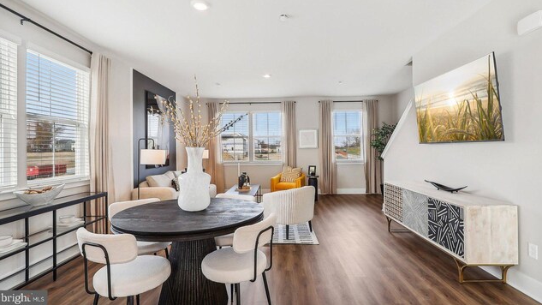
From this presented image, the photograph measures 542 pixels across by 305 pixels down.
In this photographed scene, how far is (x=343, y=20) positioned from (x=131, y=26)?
2.48 m

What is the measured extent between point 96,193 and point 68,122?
0.96 metres

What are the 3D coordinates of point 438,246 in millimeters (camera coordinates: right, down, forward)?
(1780, 994, 2651)

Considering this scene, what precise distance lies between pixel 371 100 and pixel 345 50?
372 centimetres

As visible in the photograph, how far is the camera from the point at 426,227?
2878 millimetres

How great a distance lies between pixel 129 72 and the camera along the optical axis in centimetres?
438

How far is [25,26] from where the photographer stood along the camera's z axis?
2.59 metres

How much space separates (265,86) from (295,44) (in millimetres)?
2399

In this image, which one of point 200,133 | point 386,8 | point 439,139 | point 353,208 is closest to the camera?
point 200,133

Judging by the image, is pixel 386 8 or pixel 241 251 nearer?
pixel 241 251

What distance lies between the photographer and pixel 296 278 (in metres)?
2.51

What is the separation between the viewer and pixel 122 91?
13.8 feet

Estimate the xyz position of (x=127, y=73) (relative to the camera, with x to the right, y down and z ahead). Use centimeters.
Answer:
(-247, -136, 431)

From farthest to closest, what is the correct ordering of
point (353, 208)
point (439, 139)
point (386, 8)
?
point (353, 208), point (439, 139), point (386, 8)

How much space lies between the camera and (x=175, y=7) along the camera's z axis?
8.49 feet

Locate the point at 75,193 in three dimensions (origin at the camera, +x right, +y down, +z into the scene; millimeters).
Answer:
(-2483, 517, 3188)

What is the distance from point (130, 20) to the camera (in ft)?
9.30

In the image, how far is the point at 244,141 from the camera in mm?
7322

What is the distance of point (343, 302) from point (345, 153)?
18.1 ft

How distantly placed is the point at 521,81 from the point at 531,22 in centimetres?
48

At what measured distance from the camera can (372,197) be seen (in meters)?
6.59

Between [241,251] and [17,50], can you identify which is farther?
[17,50]
